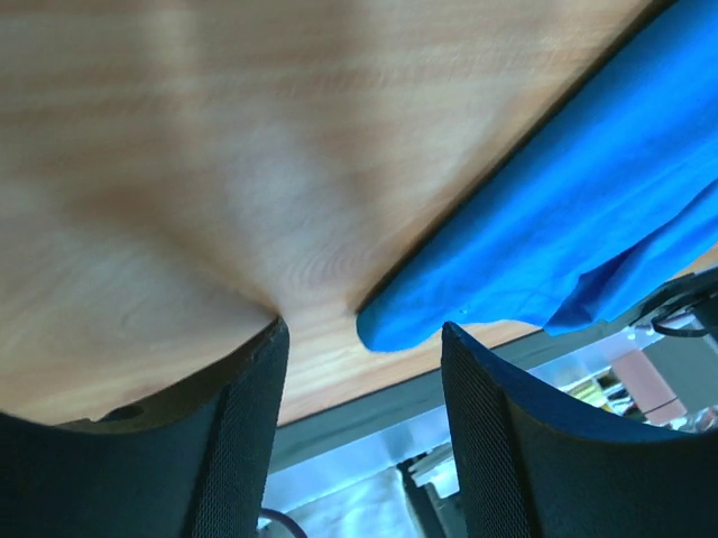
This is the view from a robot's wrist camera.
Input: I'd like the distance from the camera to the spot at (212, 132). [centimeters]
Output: about 7.6 centimeters
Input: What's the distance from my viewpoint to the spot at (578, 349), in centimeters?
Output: about 46.2 centimeters
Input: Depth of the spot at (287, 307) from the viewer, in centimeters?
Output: about 14.1 centimeters
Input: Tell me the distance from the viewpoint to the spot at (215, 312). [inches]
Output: about 4.9 inches
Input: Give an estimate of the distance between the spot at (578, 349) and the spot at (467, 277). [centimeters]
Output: about 37.5 centimeters
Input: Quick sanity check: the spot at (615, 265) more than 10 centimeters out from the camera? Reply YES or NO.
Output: YES
